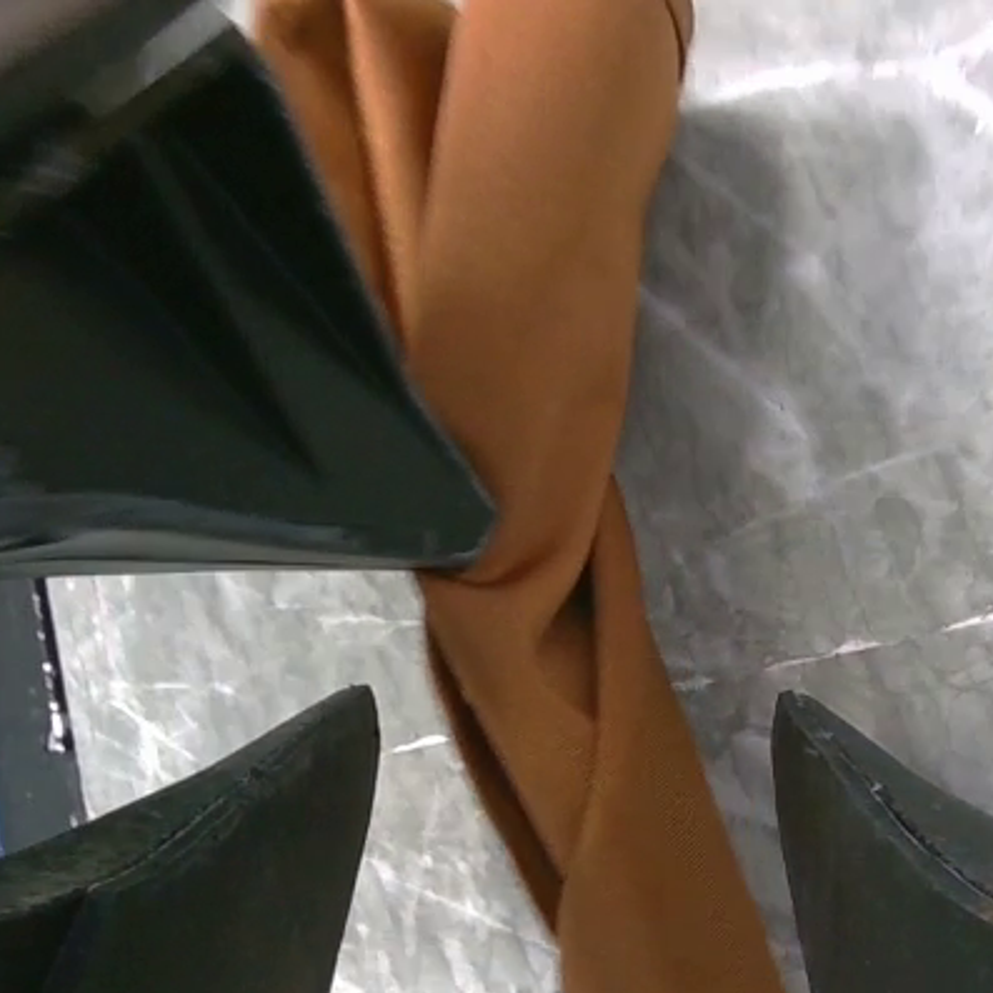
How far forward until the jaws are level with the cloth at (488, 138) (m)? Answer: about 0.078m
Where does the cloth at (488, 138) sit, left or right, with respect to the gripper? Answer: left
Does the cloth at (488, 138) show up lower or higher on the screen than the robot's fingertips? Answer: higher
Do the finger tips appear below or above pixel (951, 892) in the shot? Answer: above
